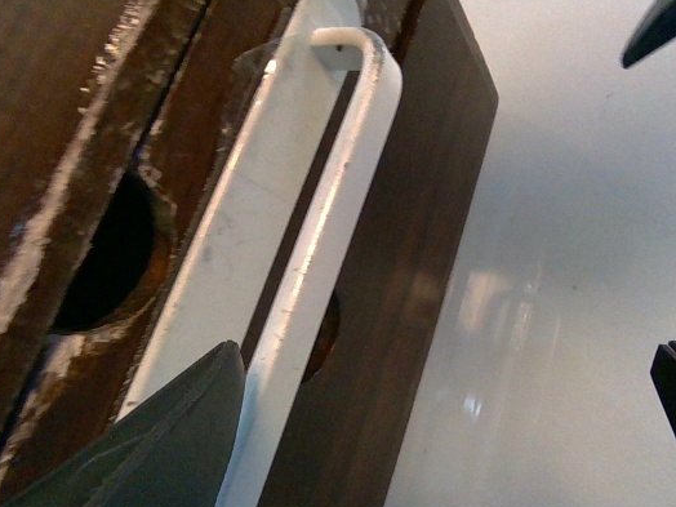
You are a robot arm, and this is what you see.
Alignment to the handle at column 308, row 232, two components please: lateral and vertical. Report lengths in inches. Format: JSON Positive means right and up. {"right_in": -1.3, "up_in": 0.3}
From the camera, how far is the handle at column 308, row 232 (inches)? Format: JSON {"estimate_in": 5.1}
